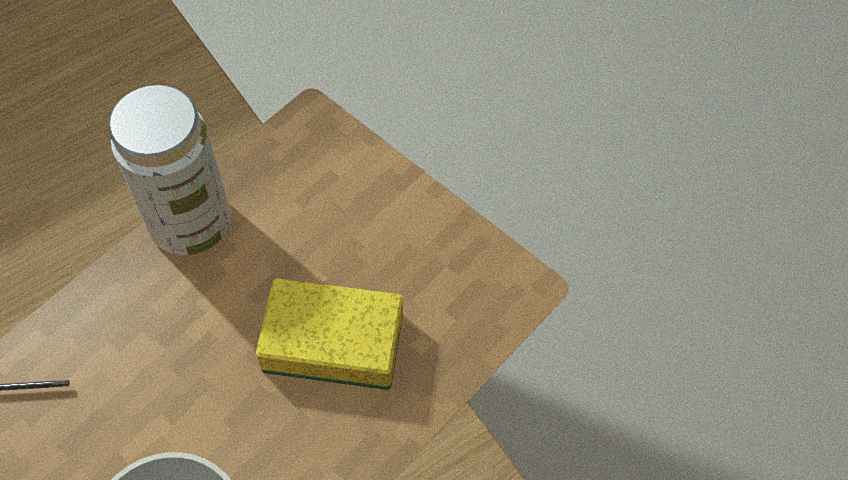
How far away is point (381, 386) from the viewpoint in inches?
28.35

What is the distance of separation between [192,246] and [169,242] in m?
0.017

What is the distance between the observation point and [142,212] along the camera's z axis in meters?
0.730

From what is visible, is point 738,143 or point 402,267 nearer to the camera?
point 402,267

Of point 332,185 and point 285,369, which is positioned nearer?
point 285,369

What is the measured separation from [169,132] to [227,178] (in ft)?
0.472

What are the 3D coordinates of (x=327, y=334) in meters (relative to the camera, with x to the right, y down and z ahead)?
(-0.066, 0.065, 0.709)

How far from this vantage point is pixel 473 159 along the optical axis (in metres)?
1.758

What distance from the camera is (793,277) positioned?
5.433 ft

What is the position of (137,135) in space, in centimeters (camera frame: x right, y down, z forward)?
(-18.4, -6.7, 66.5)

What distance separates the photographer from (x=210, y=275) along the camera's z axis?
2.515 ft

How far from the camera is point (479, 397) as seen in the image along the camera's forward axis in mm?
1549

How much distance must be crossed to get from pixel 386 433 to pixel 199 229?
7.81 inches

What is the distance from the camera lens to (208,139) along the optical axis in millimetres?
697

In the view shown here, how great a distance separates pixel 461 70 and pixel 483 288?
1138 mm

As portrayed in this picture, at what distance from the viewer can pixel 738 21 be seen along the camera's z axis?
1916 mm

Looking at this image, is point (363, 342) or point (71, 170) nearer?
point (363, 342)
